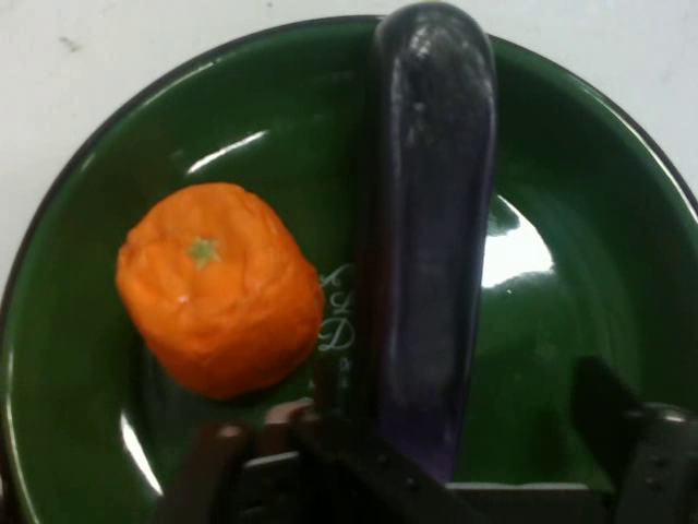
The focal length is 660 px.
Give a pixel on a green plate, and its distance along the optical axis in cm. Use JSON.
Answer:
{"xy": [589, 317], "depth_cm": 22.2}

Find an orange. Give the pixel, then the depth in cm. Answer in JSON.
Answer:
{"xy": [217, 287], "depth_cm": 18.2}

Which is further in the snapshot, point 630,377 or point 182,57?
point 182,57

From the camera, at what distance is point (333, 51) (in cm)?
22.7

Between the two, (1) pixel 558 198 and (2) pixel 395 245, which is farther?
(1) pixel 558 198

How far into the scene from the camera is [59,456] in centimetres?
19.7

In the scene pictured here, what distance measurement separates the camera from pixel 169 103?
0.23 meters

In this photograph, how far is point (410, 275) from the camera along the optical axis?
0.605 ft

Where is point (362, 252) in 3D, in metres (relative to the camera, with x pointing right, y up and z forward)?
(0.004, 0.003, 0.206)

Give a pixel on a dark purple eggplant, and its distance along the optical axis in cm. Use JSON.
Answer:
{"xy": [428, 229], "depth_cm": 18.6}

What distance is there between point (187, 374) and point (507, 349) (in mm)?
105

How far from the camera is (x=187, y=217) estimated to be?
18.9cm

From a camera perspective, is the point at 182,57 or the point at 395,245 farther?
the point at 182,57

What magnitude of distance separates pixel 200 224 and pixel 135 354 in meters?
0.06

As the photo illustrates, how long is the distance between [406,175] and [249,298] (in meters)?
0.06

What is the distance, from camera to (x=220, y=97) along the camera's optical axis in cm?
23.1

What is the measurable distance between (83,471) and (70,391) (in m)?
0.03

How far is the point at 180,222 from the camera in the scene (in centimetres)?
18.9

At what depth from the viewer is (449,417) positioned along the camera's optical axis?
184 mm

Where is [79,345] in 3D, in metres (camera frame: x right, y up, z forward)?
(-0.087, -0.027, 0.214)
